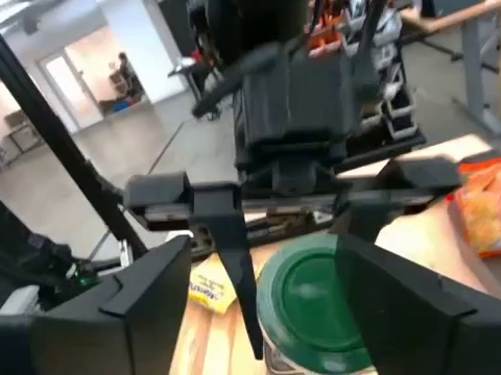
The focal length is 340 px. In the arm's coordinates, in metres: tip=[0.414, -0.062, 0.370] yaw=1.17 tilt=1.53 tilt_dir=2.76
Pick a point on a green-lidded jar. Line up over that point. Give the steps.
Green-lidded jar: at (308, 326)
Going straight down, the gripper lands at: (273, 272)
Error right in the picture: about 0.005 m
Error up in the picture: about -0.013 m
Picture right, in the arm's axes = (cos(yaw), sin(yaw)) = (cos(1.17), sin(1.17)) = (0.390, 0.921)
Picture up, in the arm's axes = (-sin(yaw), cos(yaw)) = (-0.921, 0.390)
Move = error right * picture right + error up * picture up = 0.005 * (0.390, 0.921) + (-0.013) * (-0.921, 0.390) = (0.014, 0.000) m
New position = tip + move = (0.414, -0.062) + (0.014, 0.000) = (0.428, -0.062) m
Distance to move = sqrt(0.014^2 + 0.000^2) = 0.014 m
Lined up before the move (within 0.02 m)? 0.014 < 0.02, so yes
